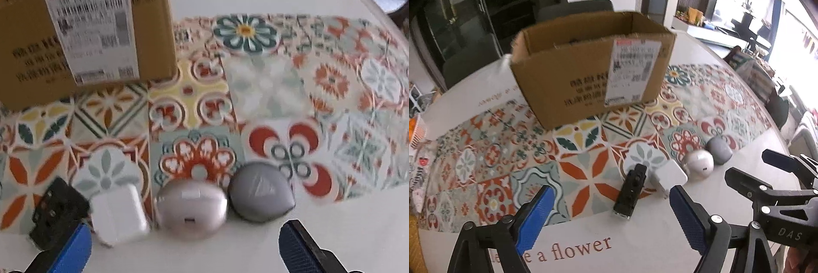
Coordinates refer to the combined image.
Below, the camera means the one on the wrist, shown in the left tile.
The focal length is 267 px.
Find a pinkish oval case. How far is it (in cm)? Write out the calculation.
Pixel: (192, 208)
Opposite edges: (156, 207), (227, 207)
Size in the image = 227 - 156 = 71 px
Physical size ≈ 5.8 cm
Depth = focal length · physical size / size in the image = 267 · 5.8 / 71 = 21.8 cm
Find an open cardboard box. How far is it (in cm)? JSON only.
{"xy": [77, 26], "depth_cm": 21.5}
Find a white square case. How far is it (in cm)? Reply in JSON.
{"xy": [119, 214], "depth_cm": 21.0}
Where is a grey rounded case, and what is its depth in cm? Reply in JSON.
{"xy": [258, 197], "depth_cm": 21.0}
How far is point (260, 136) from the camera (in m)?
0.265
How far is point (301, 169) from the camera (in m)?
0.245
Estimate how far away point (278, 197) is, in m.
0.209
